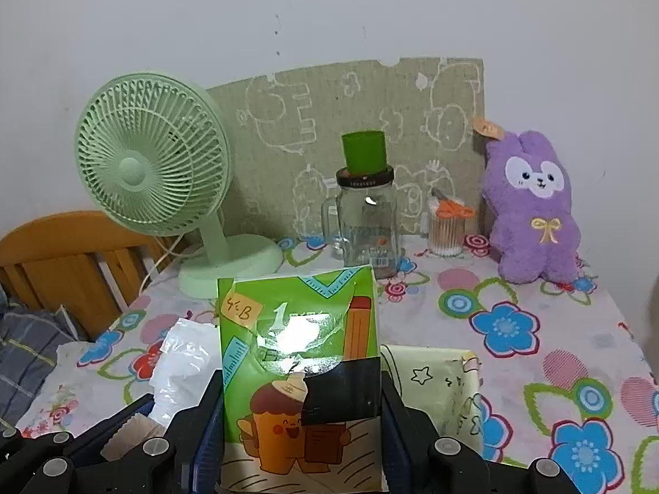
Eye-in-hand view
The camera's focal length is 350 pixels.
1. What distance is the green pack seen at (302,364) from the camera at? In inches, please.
4
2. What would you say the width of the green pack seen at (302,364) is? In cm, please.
5
